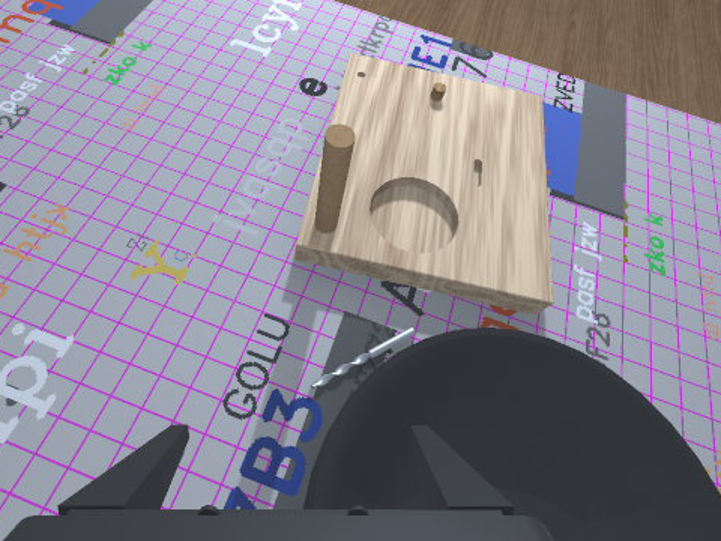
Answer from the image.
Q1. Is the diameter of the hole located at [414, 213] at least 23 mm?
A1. yes

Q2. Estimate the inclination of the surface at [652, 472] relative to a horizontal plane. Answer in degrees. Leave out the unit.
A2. 53

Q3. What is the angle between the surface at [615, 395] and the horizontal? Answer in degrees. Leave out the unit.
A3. 62

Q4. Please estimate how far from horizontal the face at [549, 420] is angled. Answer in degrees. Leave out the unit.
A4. 37

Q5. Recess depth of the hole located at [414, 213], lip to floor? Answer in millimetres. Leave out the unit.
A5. 7

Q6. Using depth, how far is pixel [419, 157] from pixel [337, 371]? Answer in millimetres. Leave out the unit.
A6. 124

